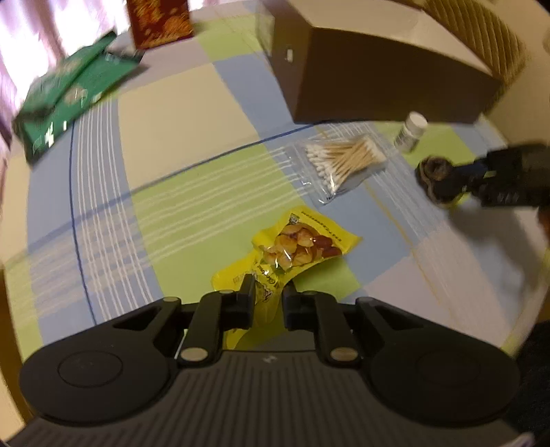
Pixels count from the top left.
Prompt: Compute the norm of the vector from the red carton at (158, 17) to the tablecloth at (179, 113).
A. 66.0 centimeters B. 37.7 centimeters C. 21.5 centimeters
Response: C.

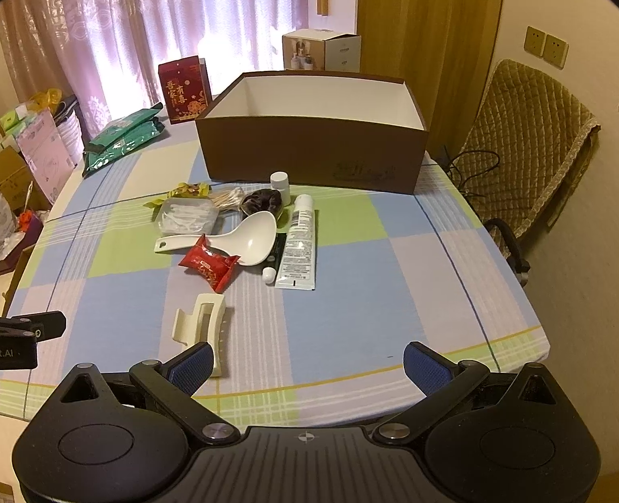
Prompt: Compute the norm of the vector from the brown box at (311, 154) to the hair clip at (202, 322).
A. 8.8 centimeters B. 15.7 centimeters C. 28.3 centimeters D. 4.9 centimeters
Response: C.

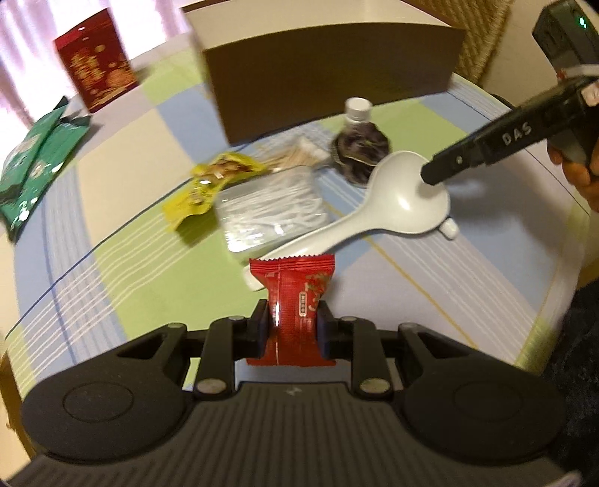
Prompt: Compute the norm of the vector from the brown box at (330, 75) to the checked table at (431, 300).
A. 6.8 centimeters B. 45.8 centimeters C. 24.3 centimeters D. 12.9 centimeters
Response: C.

